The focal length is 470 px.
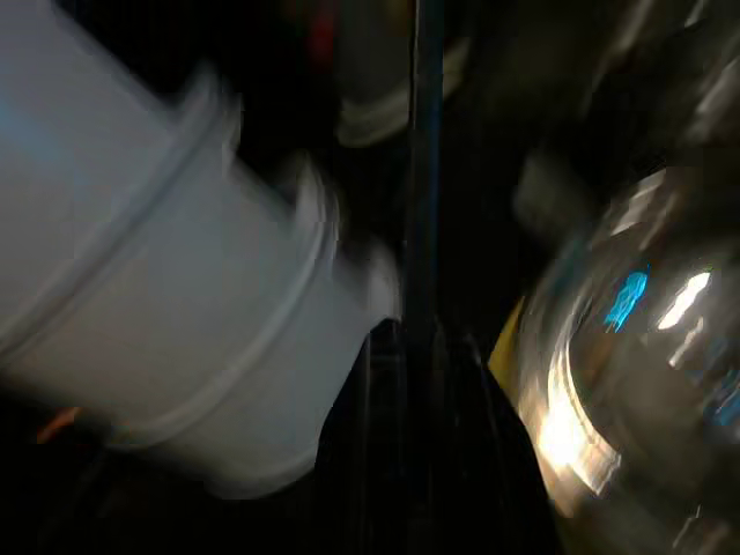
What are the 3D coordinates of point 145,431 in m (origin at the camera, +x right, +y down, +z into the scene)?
(-0.141, 0.097, 0.283)

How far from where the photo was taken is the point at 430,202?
9.6 centimetres

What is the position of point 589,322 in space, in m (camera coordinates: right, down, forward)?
(0.096, 0.021, 0.208)

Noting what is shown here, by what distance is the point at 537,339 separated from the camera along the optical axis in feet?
0.729

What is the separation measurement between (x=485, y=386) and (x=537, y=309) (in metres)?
0.161

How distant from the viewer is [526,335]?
229 millimetres

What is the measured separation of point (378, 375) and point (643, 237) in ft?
0.584

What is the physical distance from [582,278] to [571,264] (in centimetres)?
1.2

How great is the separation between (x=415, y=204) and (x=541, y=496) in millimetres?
57

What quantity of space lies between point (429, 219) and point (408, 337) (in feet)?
0.081

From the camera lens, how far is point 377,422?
7.3cm

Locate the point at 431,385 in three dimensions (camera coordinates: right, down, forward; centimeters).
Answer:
(1.0, 2.0, 8.4)

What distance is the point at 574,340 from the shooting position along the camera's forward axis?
209mm

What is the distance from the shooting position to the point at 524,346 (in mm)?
228

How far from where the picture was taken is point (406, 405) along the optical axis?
76 millimetres

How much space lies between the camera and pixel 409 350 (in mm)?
88

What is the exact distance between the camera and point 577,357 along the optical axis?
0.206 m
